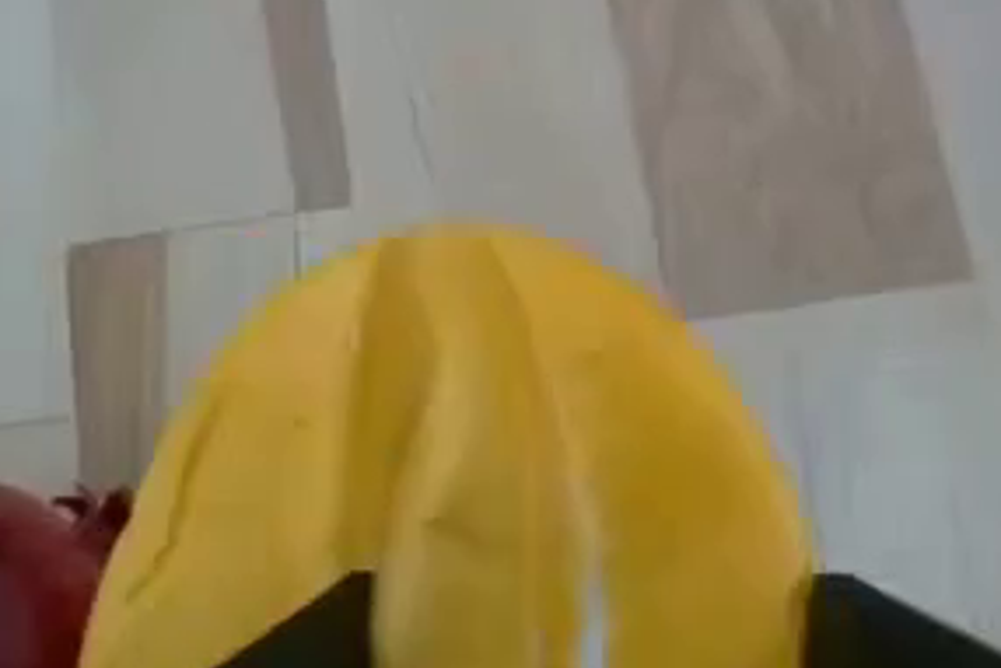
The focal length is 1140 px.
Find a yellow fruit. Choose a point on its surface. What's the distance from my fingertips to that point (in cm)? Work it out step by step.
Where the fingertips would meet: pixel (600, 614), depth: about 10.9 cm
Yellow fruit: pixel (526, 596), depth: about 9.7 cm
Forward = object depth - fingertip depth = 9.7 - 10.9 = -1.2 cm
Right of the fingertips: about -0.7 cm
Down from the fingertips: about -0.4 cm
Distance = sqrt(forward^2 + right^2 + down^2) = sqrt((-1.2)^2 + (-0.7)^2 + (-0.4)^2) = 1.4 cm
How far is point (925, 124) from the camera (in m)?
0.170
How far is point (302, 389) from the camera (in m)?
0.107
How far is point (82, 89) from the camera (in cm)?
17.1
